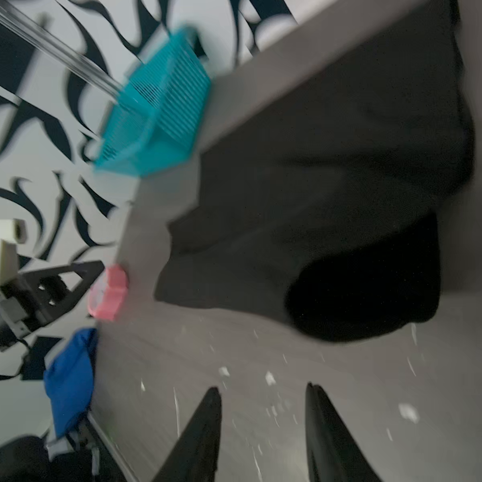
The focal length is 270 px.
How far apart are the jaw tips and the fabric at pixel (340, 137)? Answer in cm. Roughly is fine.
28 centimetres
